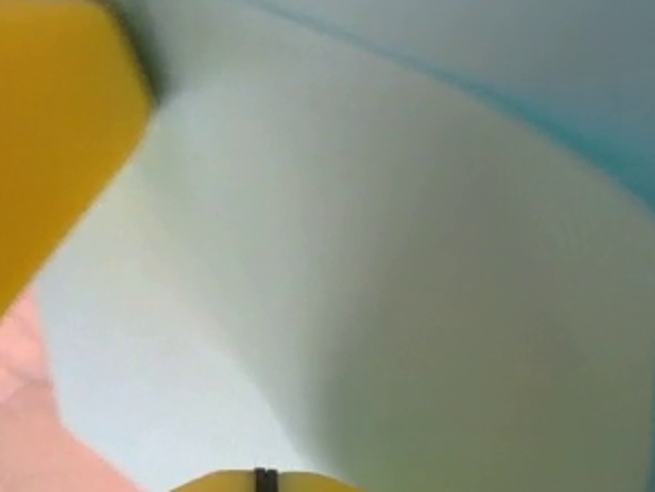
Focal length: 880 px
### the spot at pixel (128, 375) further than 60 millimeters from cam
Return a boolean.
True

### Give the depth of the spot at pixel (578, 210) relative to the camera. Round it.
Maybe 7 centimeters.

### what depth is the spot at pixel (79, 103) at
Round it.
Approximately 8 centimeters.

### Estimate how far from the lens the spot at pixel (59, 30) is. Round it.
Somewhere near 8 centimeters.

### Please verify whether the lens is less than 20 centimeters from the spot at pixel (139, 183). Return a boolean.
True

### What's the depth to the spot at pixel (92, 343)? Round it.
Maybe 13 centimeters.

